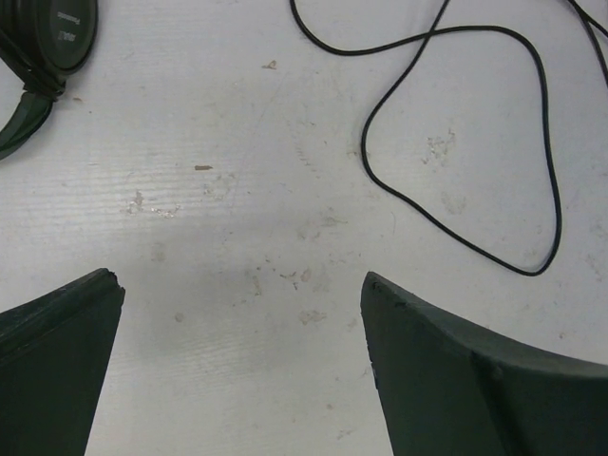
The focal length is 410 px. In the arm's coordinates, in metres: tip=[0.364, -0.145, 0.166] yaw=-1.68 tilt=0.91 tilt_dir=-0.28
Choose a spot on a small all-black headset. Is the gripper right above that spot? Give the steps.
Small all-black headset: at (39, 33)
Spot straight below the gripper: (201, 258)
Offset right in the image ≈ -0.097 m
Offset up in the image ≈ 0.131 m
Image right, in the arm's axes = (cos(yaw), sin(yaw)) = (cos(-1.68), sin(-1.68)) = (-0.109, -0.994)
Image up, in the arm's axes = (-sin(yaw), cos(yaw)) = (0.994, -0.109)
Move = offset right × image right + offset up × image up = -0.097 × (-0.109, -0.994) + 0.131 × (0.994, -0.109) = (0.141, 0.082) m
Goal = tip + move = (0.364, -0.145) + (0.141, 0.082) = (0.505, -0.063) m
Length of the move = √(0.141² + 0.082²) = 0.163 m
Lined up (within 0.02 m)? 0.163 ≥ 0.02, so no
